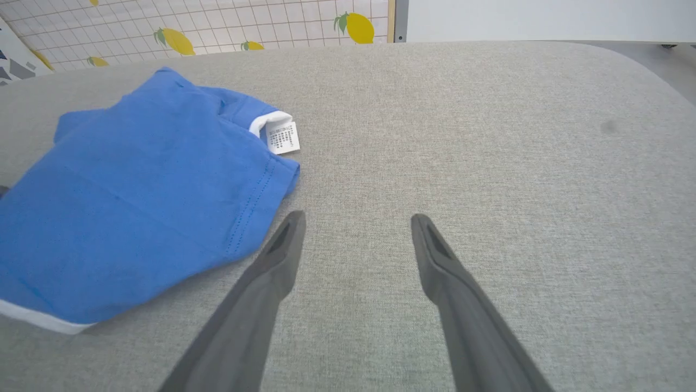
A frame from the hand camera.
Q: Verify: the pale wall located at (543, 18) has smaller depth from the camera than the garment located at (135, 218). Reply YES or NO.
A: NO.
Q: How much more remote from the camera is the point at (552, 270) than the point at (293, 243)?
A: Approximately 66 millimetres.
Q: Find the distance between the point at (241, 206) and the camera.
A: Approximately 172 millimetres.
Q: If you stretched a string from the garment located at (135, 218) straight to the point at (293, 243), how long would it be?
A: Approximately 114 millimetres.
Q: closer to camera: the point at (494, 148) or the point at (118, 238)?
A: The point at (118, 238).
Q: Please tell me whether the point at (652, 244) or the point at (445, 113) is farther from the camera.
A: The point at (445, 113).
